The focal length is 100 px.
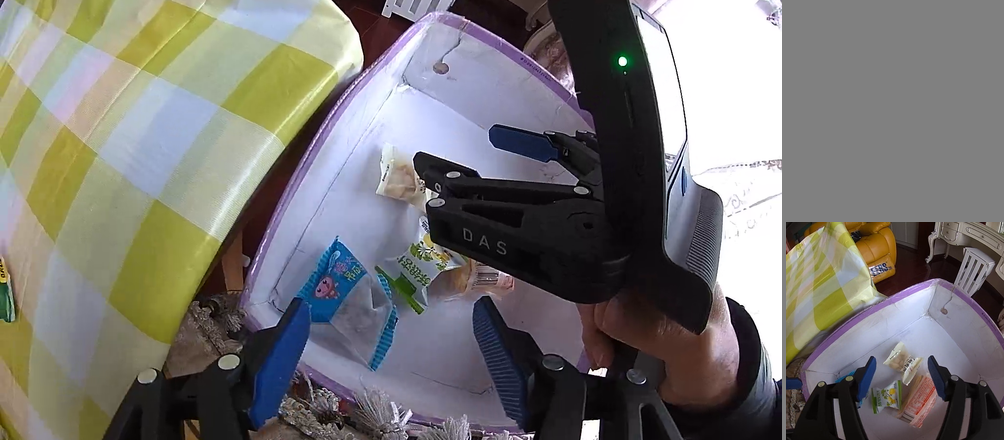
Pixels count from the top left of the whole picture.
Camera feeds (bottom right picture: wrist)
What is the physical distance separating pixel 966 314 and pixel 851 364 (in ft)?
0.88

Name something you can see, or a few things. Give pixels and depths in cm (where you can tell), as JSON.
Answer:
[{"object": "cream packet", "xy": [902, 363]}, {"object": "purple-rimmed box", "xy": [869, 310], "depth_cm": 14.2}]

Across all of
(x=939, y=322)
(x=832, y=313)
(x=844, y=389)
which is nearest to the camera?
(x=844, y=389)

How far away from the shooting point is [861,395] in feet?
0.21

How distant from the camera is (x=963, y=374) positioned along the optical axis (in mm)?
186

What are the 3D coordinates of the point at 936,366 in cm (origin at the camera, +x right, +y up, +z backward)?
(3.8, -3.3, -8.5)

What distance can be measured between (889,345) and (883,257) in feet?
2.90

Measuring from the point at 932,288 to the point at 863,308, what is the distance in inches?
4.92

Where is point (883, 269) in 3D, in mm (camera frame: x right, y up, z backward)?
(-116, 554, -819)

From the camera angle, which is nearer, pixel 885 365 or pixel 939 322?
pixel 885 365

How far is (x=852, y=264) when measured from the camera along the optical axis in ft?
0.43

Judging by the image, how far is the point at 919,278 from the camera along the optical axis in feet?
3.29

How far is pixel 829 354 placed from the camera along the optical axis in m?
0.15

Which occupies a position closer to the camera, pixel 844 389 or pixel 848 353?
pixel 844 389

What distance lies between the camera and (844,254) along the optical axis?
131 millimetres

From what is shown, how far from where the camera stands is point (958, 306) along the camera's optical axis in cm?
16.4

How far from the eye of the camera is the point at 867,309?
139mm

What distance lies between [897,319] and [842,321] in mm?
102
